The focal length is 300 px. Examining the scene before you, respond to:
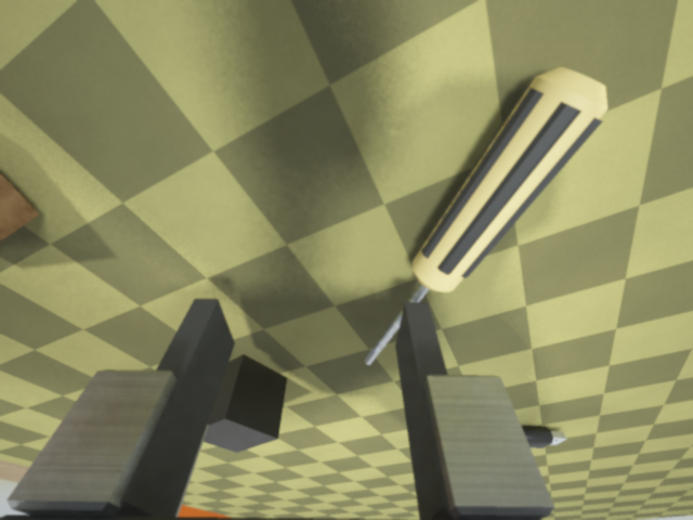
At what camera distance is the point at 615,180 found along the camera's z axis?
84 mm

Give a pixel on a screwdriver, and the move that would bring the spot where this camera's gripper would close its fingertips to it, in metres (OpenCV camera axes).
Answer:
(507, 180), offset (0.048, -0.039, -0.034)

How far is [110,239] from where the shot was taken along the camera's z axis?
9.6cm

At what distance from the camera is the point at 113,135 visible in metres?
0.07

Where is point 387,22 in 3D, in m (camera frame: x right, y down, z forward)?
(0.008, -0.049, 0.061)

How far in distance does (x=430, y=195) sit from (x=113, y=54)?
8.2 centimetres

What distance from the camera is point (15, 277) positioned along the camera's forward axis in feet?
0.35

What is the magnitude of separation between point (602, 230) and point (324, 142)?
9.3cm

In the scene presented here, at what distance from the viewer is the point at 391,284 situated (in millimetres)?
111

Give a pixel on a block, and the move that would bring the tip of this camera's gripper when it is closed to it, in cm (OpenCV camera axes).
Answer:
(247,406), offset (-3.2, 4.3, 2.8)

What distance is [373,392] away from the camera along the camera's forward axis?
16.8 centimetres

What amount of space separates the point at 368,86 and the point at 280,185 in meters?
0.03

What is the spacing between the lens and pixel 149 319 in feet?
0.40

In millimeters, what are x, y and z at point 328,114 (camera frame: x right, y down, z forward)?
(-4, -35, 72)

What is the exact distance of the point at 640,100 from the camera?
0.231 ft

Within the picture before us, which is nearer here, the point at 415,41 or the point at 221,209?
the point at 415,41

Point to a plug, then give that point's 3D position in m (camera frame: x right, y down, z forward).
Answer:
(541, 436), at (0.128, 0.115, 0.193)

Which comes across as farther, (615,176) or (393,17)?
(615,176)

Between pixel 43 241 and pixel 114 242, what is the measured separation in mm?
22

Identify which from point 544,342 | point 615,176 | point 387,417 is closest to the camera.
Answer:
point 615,176
